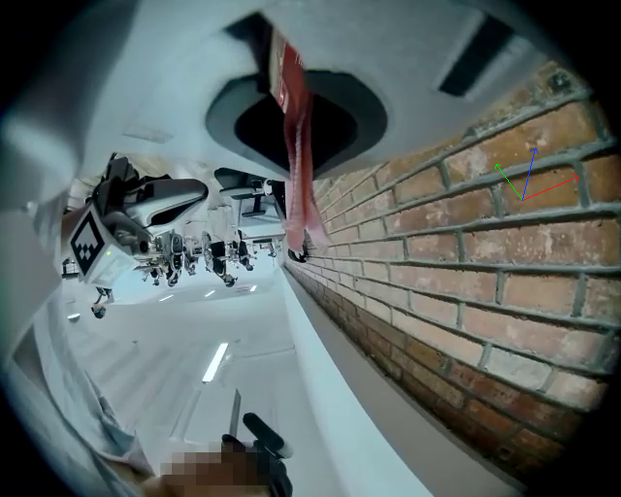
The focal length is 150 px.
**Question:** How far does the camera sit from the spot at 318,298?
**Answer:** 103 centimeters

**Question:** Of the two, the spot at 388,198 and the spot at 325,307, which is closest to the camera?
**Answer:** the spot at 388,198

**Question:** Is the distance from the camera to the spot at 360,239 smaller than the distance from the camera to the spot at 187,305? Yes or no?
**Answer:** yes

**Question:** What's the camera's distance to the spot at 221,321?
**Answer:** 324 centimeters

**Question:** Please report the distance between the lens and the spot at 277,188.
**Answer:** 104 centimeters

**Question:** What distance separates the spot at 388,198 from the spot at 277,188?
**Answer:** 91 centimeters

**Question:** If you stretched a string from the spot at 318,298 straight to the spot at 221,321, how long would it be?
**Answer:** 350 centimeters

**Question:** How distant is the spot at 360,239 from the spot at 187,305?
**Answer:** 461 centimeters

